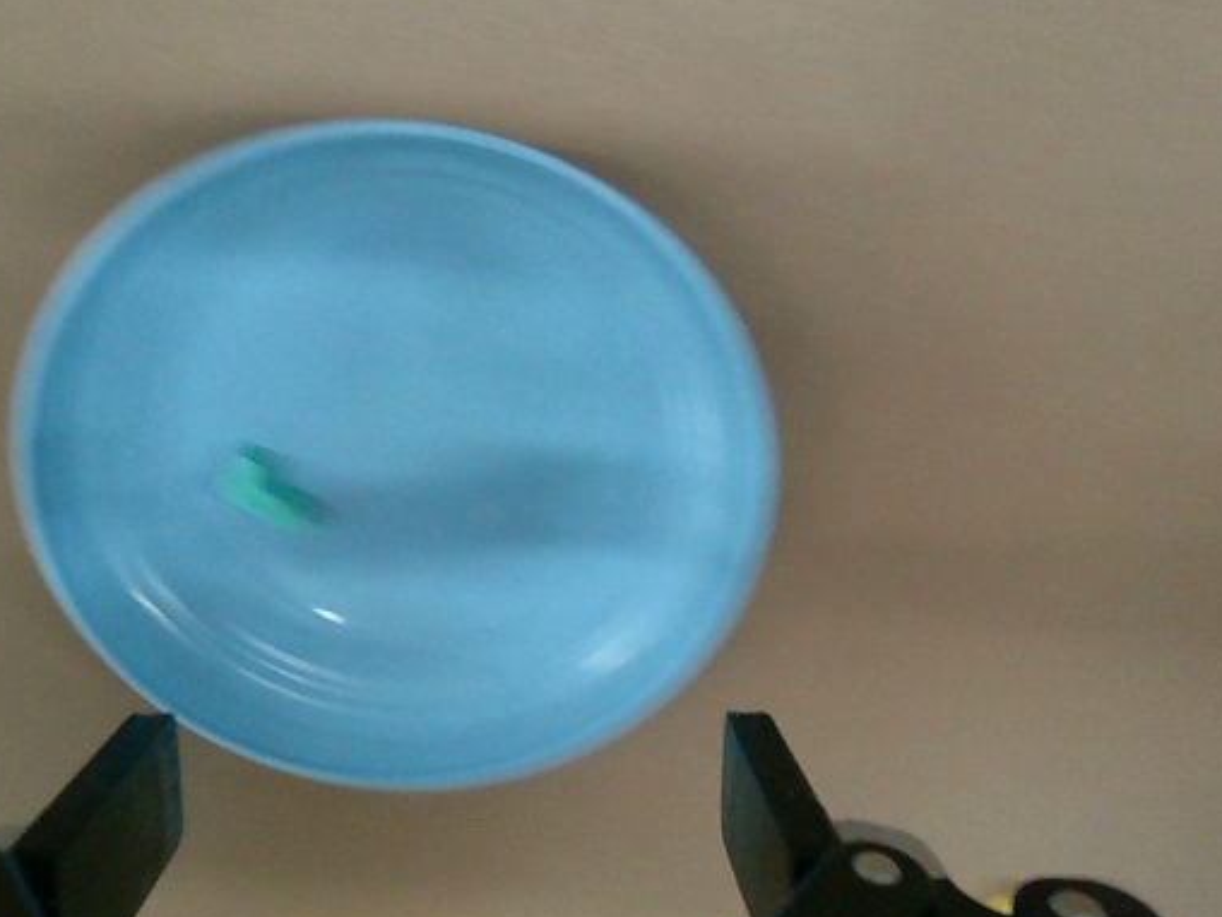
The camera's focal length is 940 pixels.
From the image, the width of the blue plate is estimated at 19.8 centimeters.
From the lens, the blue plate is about 26.4 centimeters away.
